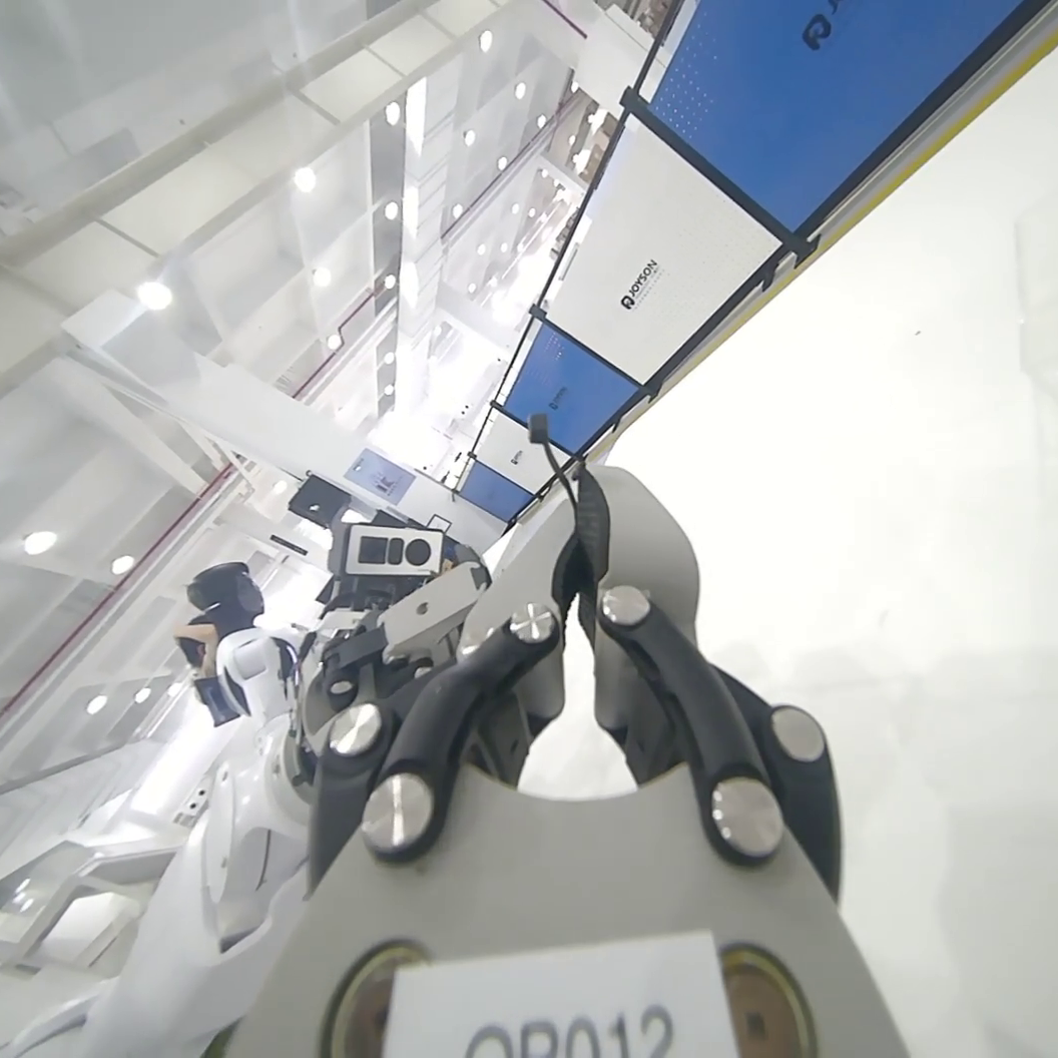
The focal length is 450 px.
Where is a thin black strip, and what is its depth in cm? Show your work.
Location: (633, 100)
Edges: (623, 96), (799, 250)
Apparent span = sqrt((799 - 623)^2 + (250 - 96)^2) = 234 px
Actual span ≈ 107.4 cm
Distance from the camera = focal length * actual span / apparent span = 450 * 107.4 / 234 = 206.5 cm
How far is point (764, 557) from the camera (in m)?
0.273
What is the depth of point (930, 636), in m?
0.162
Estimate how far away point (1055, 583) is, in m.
0.139
